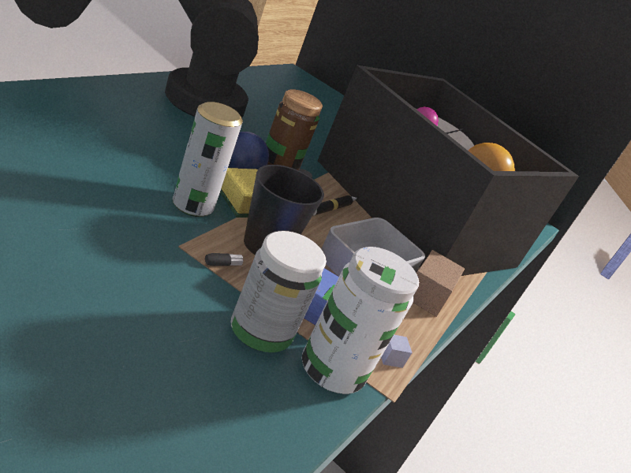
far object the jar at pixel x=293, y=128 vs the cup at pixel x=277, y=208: jar
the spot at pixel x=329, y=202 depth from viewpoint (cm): 87.3
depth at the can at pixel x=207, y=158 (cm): 70.7
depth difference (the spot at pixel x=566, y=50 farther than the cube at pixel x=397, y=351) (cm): 44.2
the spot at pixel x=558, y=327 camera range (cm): 271.9
